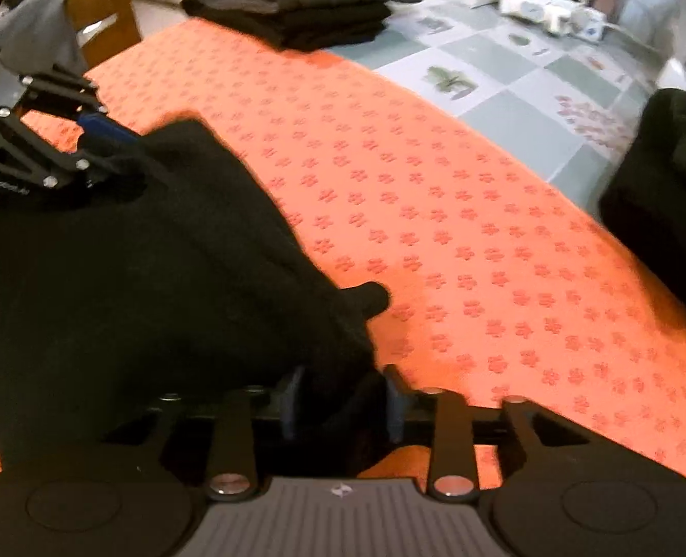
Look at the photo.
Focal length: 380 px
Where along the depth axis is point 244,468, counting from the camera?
61 millimetres
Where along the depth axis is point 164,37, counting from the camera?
384 millimetres
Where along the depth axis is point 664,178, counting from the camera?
192 millimetres
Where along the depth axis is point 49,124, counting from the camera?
301 millimetres
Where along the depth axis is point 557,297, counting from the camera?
220 millimetres
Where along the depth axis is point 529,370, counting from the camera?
197 millimetres
